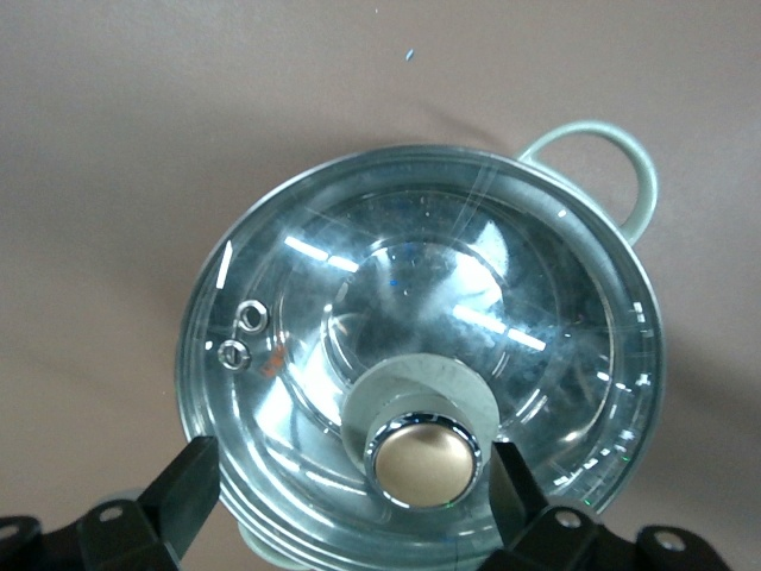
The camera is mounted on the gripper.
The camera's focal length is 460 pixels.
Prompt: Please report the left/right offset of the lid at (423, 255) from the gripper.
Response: right by 3.5 cm

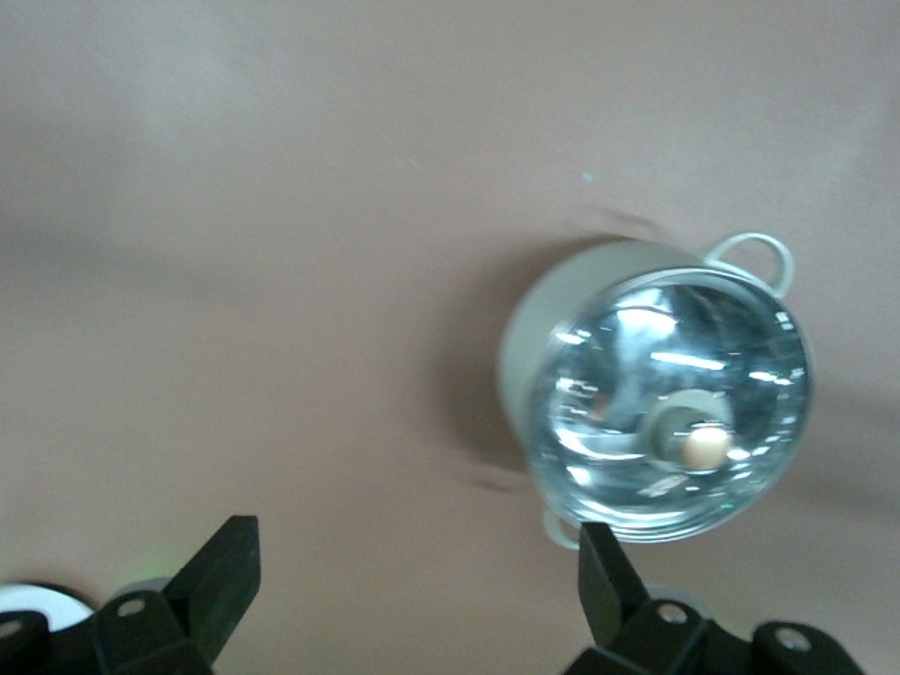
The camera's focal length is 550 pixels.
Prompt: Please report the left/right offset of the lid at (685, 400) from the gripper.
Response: right by 18.0 cm

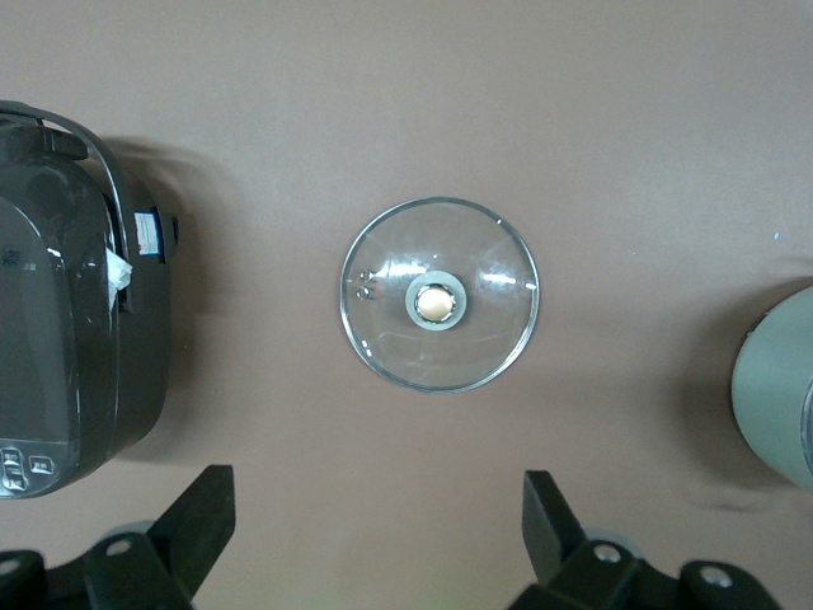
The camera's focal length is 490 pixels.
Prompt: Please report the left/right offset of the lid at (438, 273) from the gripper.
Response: right by 4.2 cm

